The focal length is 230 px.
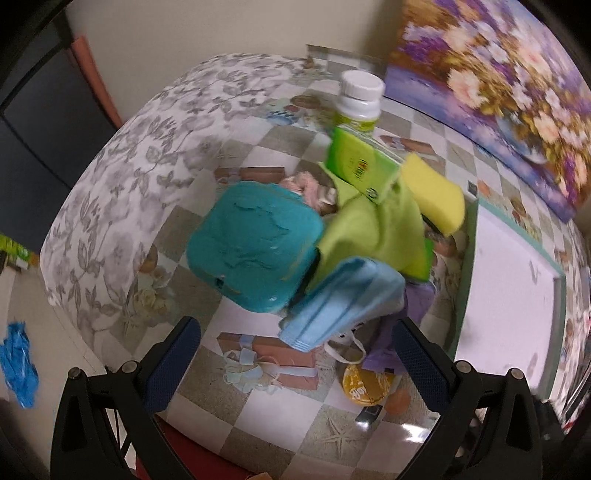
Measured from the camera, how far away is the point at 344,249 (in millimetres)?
155

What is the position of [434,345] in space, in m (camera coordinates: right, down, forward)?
(0.058, 0.038, 0.076)

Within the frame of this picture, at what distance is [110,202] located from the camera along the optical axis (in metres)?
0.27

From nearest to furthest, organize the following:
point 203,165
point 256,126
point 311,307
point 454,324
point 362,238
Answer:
point 311,307 < point 362,238 < point 454,324 < point 203,165 < point 256,126

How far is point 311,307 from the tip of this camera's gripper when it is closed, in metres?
0.02

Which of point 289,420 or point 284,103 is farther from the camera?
point 284,103

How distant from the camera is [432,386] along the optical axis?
0.06 metres

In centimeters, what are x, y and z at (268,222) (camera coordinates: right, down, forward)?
(-1.7, -2.0, 14.6)

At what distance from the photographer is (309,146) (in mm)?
284

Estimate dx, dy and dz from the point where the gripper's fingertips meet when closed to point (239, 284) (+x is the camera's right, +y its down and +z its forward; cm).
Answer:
(-3.3, -1.6, 0.4)

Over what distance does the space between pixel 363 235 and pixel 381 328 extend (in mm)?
93

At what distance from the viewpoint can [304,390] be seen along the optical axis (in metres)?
0.19

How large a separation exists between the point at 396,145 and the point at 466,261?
0.638ft

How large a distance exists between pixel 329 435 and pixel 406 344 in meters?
0.16

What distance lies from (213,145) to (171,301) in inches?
8.80

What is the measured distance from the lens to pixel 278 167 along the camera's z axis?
27.1 centimetres

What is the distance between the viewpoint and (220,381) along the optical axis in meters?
0.19

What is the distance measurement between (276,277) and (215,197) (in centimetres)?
17.0

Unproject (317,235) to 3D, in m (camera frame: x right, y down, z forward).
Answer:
(0.015, -0.012, 0.148)

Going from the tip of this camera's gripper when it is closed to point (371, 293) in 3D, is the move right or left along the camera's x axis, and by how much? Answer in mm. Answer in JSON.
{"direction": "right", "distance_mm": 48}

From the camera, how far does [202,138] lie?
0.975 ft

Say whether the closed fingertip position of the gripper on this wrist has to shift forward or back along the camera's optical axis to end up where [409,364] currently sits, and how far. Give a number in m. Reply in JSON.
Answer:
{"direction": "back", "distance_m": 0.047}

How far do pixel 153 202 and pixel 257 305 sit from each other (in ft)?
0.77

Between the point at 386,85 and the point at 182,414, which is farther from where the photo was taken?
the point at 386,85

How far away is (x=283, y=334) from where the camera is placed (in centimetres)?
16.1

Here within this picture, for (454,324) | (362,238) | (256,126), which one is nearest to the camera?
(362,238)
